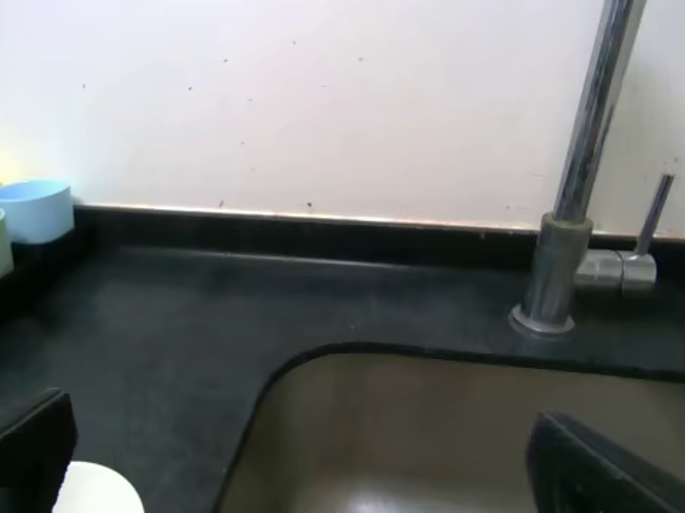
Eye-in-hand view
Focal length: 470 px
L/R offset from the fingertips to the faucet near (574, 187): Right: 19.5 cm
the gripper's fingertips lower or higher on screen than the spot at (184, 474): Higher
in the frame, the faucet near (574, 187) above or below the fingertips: Above
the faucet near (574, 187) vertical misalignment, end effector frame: Down: 4.0 cm
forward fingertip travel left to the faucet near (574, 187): 25.5 cm
